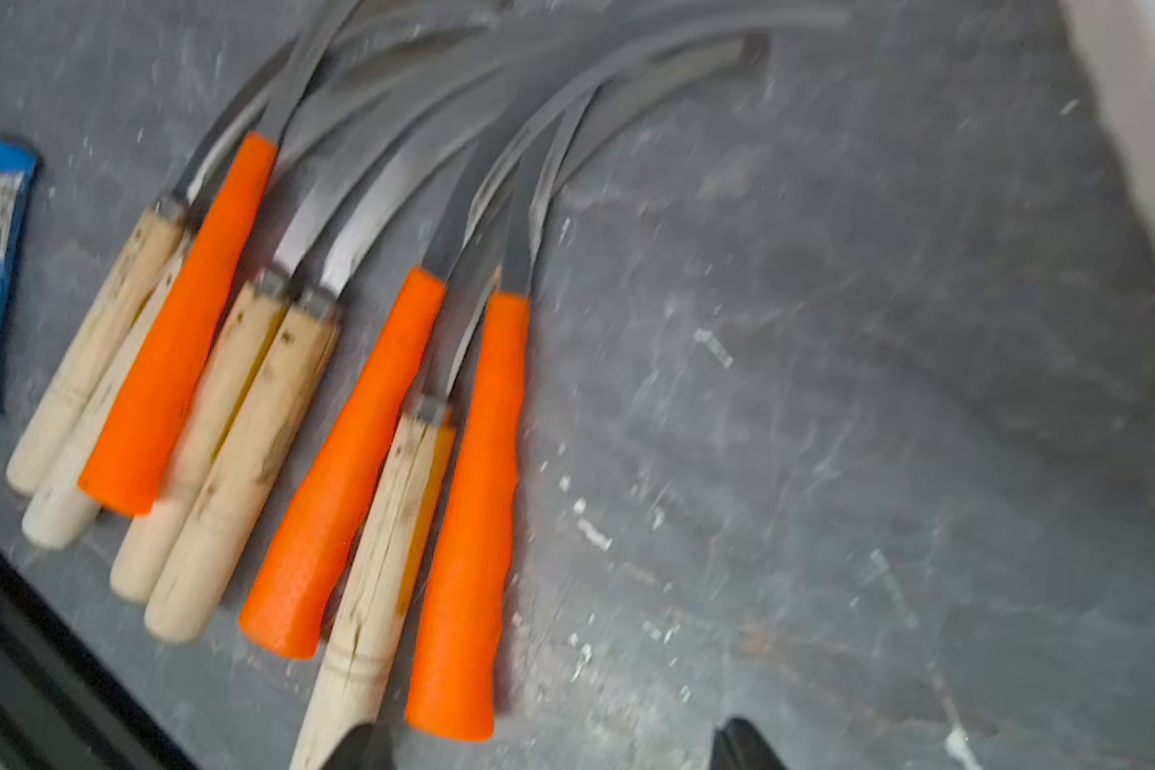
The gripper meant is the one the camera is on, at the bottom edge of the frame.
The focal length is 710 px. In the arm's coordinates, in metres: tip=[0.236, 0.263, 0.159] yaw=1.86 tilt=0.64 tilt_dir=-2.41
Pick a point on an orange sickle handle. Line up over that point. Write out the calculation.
Orange sickle handle: pixel (334, 497)
Going straight down, the gripper lands at: (693, 569)
Error right in the picture ≈ -0.130 m
Error up in the picture ≈ 0.020 m
Picture right, in the arm's axes = (cos(yaw), sin(yaw)) = (cos(1.86), sin(1.86)) = (-0.285, 0.958)
Picture up, in the arm's axes = (-sin(yaw), cos(yaw)) = (-0.958, -0.285)
Move = error right × picture right + error up × picture up = -0.130 × (-0.285, 0.958) + 0.020 × (-0.958, -0.285) = (0.018, -0.130) m
New position = tip + move = (0.236, 0.263) + (0.018, -0.130) = (0.254, 0.133) m
Length of the move = √(0.018² + (-0.130)²) = 0.131 m
Lined up before the move (within 0.02 m)? 0.131 ≥ 0.02, so no
